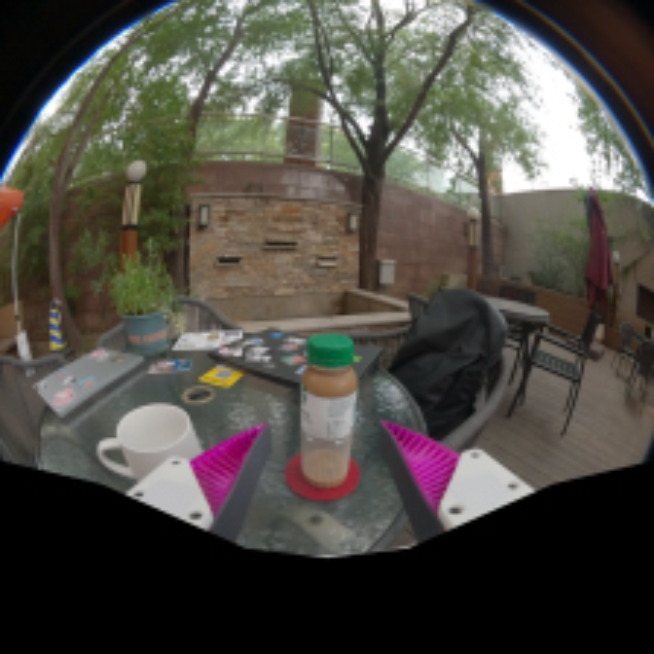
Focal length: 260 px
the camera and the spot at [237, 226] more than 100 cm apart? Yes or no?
Yes.
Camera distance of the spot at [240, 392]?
Close to 43.1 cm.
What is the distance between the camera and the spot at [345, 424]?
Looks like 22.1 cm.
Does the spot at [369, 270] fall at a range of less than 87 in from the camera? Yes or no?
No.
